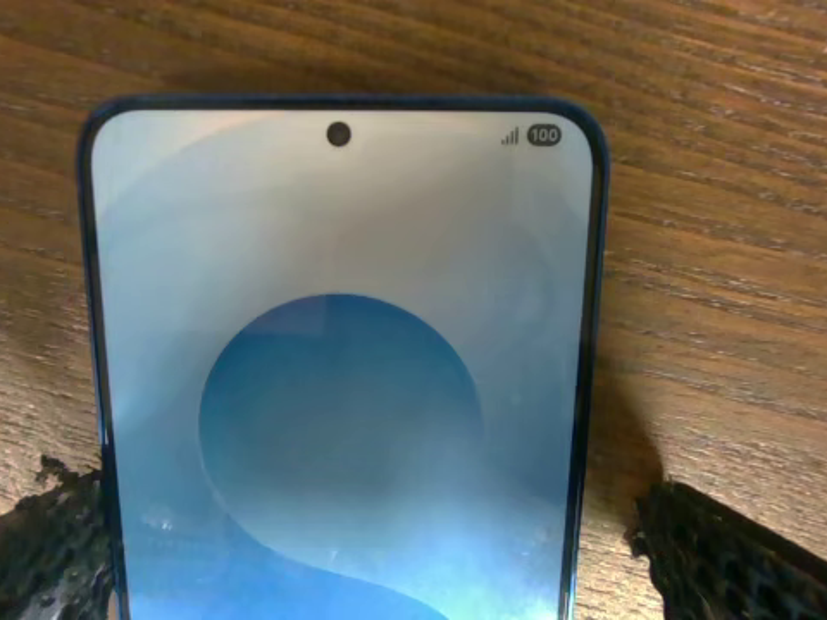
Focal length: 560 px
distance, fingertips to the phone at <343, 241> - 0.05 m
